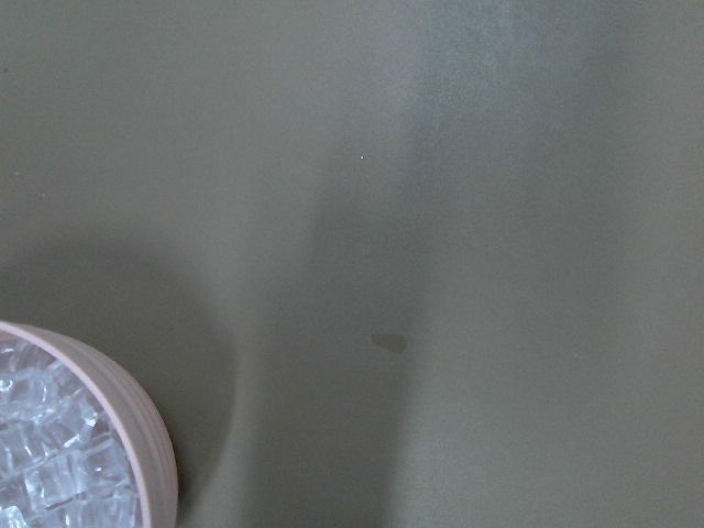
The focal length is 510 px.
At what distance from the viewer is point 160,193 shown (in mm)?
339

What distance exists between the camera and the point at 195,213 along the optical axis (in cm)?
33.5

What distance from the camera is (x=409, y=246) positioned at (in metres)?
0.316

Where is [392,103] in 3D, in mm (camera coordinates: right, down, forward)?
(24, -100, 322)

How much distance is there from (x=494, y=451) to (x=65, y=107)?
362 mm

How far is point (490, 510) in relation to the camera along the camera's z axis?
303 millimetres

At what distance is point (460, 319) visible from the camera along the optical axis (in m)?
0.310

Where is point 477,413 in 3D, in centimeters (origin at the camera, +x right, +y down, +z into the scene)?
(7.5, 9.1, 30.7)

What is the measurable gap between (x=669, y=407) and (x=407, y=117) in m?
0.232

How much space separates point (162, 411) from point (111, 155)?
175 mm

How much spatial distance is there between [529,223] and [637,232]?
2.43 inches

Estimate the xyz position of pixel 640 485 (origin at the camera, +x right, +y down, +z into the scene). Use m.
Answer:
(0.166, 0.129, 0.293)

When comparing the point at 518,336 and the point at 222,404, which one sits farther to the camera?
the point at 222,404

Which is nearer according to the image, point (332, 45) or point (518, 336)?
point (518, 336)

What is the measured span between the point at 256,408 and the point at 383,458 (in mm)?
85

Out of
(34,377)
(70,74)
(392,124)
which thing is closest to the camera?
(34,377)

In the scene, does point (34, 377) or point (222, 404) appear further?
point (222, 404)

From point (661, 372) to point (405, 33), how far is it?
10.11 inches

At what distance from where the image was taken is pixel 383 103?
32.2 cm

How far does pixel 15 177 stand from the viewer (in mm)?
353

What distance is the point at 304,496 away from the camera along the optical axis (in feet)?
1.039

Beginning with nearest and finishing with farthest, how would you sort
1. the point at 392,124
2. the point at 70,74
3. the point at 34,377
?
the point at 34,377, the point at 392,124, the point at 70,74

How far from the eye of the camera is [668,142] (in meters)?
0.300
